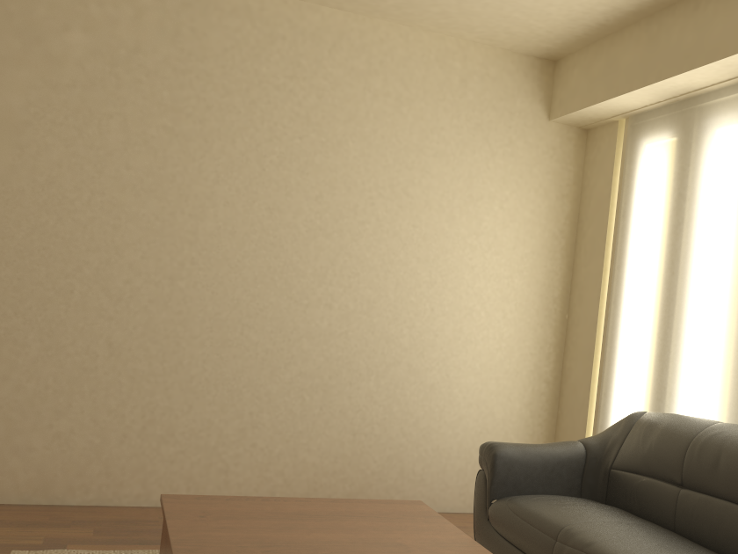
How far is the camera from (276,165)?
460 cm

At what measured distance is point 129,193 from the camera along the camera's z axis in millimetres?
4350

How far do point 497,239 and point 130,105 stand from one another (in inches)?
93.1

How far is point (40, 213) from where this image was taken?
4212 mm

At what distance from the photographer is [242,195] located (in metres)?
4.54

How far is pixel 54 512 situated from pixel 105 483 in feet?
0.99

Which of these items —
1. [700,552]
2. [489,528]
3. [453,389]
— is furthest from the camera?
[453,389]

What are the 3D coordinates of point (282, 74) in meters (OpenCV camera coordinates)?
(-0.51, -1.19, 4.61)

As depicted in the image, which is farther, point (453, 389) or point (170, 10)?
point (453, 389)

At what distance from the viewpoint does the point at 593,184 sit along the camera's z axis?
5096 mm

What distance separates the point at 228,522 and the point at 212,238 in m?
2.17

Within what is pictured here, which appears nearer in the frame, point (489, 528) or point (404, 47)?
point (489, 528)

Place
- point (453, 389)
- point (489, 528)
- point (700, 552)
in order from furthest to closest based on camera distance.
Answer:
point (453, 389)
point (489, 528)
point (700, 552)

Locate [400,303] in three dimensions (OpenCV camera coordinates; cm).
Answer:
(19, 17, 484)

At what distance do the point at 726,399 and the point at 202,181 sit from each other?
3.01 meters

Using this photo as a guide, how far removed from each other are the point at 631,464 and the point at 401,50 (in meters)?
2.77

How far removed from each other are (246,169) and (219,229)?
15.1 inches

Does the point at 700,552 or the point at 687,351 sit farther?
the point at 687,351

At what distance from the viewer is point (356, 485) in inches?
187

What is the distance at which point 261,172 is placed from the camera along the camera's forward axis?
457 cm

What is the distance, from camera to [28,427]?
165 inches

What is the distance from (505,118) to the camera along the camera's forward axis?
199 inches

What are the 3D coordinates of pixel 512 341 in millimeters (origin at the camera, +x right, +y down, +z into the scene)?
(941, 423, 5076)
